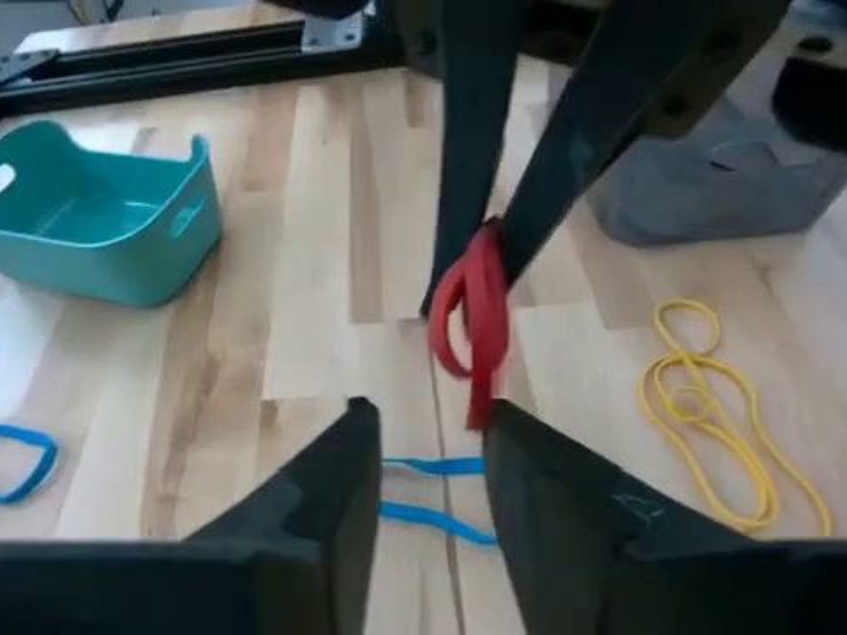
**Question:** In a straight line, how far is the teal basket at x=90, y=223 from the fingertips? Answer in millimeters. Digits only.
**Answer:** 363

